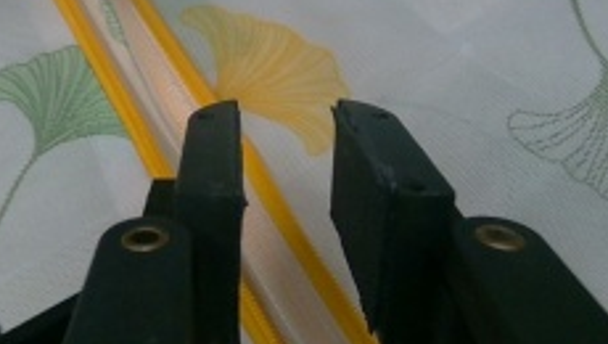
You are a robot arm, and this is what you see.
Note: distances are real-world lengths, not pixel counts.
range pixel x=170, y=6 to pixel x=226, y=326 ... 10.7 centimeters
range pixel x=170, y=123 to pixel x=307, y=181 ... 3.8 centimeters
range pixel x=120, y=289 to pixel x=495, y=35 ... 13.2 centimeters
